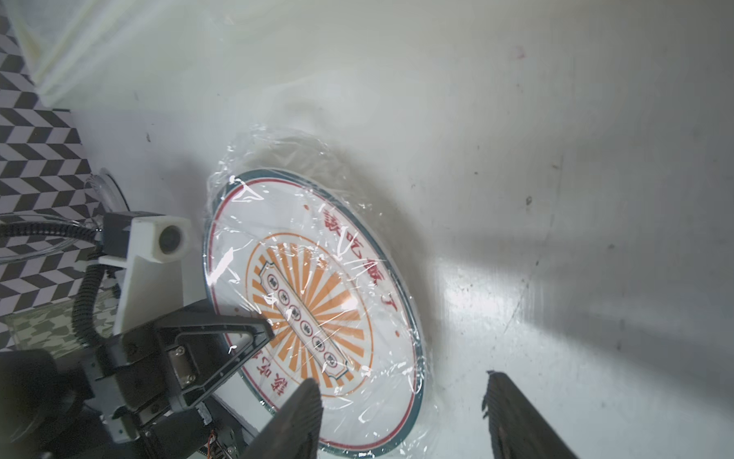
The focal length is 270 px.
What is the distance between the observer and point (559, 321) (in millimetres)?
104

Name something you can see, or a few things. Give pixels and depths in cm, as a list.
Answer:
- plastic wrap (247, 149): 18.9 cm
- plate (359, 319): 15.5 cm

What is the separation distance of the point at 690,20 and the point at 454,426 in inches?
6.68

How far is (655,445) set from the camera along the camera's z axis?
9.5 centimetres

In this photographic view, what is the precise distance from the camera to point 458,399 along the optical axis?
0.139 m

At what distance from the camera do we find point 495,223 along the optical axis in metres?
0.109

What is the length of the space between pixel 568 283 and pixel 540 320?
1.8 centimetres

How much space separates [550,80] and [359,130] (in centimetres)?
7.8

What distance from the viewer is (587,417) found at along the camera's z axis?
4.18 inches

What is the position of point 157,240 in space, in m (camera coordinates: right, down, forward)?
(-0.158, 0.008, 0.211)

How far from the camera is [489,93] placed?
9.9 cm

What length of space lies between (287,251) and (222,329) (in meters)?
0.082

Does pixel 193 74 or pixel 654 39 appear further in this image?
pixel 193 74

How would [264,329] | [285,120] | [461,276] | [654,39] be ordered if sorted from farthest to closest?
[264,329]
[285,120]
[461,276]
[654,39]

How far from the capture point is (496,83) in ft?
0.320

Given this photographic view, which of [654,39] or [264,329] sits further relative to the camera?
[264,329]

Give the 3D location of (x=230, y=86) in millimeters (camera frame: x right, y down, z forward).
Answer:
(-91, -88, 184)

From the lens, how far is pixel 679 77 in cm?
7.3
